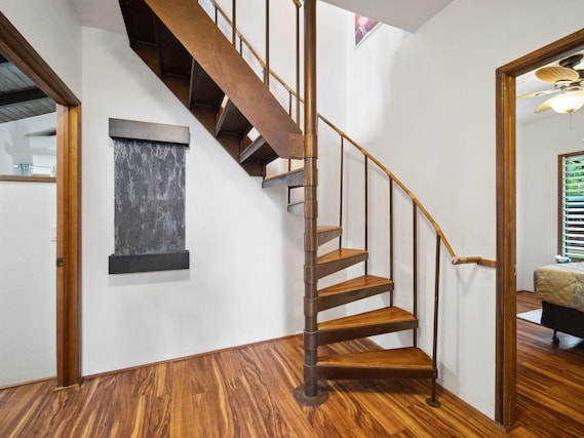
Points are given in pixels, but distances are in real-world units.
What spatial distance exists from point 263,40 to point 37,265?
2813 millimetres

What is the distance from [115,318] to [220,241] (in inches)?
40.2

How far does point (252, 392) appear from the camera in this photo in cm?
198

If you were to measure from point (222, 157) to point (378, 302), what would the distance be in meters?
2.06

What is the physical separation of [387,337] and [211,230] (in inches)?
76.0

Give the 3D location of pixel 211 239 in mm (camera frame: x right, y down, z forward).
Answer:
(-735, 188, 2540)

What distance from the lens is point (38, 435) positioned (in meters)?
1.62

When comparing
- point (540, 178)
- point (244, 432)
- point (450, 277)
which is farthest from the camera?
point (540, 178)

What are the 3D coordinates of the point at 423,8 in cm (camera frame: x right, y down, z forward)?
(96, -153, 198)

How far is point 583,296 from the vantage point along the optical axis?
7.97ft

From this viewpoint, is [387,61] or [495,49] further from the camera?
[387,61]

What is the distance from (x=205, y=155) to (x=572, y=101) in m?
3.48

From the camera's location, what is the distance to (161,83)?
2357 millimetres

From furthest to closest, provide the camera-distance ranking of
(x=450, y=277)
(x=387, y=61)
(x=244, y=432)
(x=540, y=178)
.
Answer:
(x=540, y=178)
(x=387, y=61)
(x=450, y=277)
(x=244, y=432)

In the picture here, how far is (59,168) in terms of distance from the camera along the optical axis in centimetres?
200

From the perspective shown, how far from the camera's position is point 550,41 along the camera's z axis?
140cm

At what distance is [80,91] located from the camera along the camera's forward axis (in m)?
2.13

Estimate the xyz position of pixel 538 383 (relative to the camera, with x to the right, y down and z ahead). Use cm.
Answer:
(184, 123, 203)

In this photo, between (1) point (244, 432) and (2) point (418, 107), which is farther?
(2) point (418, 107)

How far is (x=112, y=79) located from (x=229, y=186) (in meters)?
1.23

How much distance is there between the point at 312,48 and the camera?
1.80 meters

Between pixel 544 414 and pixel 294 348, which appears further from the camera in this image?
pixel 294 348

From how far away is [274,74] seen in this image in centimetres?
281
